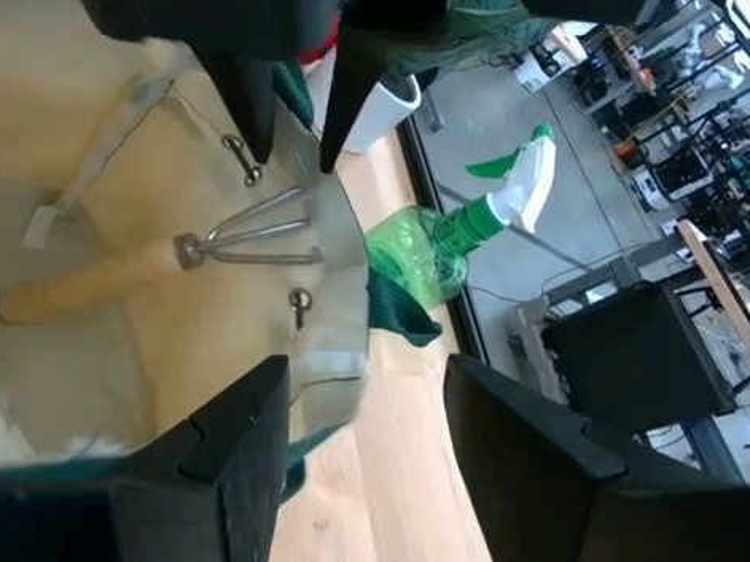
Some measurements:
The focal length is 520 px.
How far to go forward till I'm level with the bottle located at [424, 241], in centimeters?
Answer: 30.1
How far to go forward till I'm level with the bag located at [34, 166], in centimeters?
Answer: 16.2
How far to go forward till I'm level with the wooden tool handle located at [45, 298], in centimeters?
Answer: 12.3
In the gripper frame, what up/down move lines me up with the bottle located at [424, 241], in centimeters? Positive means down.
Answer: 5.4
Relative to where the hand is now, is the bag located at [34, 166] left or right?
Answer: left
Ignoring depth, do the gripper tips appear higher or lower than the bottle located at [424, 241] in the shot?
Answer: lower
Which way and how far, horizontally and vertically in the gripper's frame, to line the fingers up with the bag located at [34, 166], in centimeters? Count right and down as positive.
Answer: [-15.0, -2.3]
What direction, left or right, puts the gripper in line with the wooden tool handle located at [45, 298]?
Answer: left
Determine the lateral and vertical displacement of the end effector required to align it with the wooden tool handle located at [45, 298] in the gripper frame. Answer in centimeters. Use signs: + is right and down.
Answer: [-13.5, 3.2]
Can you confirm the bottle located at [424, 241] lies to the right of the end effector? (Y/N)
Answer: Y
